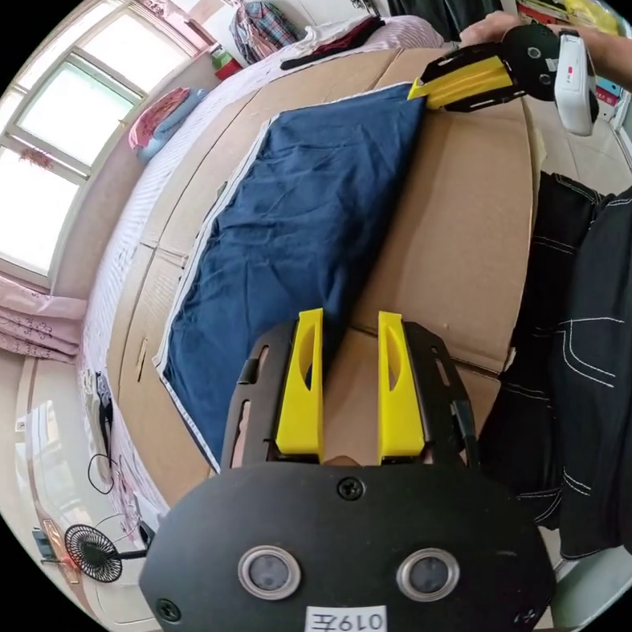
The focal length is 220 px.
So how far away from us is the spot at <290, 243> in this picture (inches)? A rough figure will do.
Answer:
around 11 inches
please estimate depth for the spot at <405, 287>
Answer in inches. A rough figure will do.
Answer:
around 10 inches
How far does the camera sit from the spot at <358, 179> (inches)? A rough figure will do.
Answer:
around 10 inches
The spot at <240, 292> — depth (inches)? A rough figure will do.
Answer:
around 13 inches
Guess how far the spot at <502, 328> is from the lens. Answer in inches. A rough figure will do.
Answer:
around 7 inches
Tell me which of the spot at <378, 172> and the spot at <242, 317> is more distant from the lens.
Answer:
the spot at <242, 317>
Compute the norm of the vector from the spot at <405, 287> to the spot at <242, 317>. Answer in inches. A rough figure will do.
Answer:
around 9 inches
